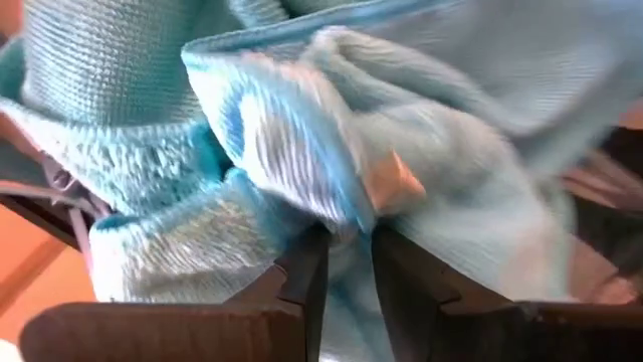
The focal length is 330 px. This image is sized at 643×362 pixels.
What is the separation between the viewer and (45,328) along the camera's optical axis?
0.114 ft

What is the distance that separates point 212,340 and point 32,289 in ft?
0.905

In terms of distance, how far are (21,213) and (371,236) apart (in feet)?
0.717

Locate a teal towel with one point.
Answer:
(332, 131)

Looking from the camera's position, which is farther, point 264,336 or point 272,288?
point 272,288

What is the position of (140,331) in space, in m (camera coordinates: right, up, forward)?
(-0.020, -0.016, 0.035)

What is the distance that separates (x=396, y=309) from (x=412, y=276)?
0.57 inches

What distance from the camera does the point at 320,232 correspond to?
95mm

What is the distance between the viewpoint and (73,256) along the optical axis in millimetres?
218

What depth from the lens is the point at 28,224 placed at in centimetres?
20.2

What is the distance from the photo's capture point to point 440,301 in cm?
5.9

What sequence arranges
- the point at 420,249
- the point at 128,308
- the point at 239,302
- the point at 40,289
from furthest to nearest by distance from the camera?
the point at 40,289
the point at 420,249
the point at 239,302
the point at 128,308

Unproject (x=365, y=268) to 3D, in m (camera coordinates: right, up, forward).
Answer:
(0.013, -0.027, 0.103)

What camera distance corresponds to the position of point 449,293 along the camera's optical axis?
62 mm

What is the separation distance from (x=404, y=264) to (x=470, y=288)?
0.015m

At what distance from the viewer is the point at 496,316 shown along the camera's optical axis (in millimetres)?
42

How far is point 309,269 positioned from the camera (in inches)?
2.80

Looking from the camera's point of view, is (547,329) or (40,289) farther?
(40,289)
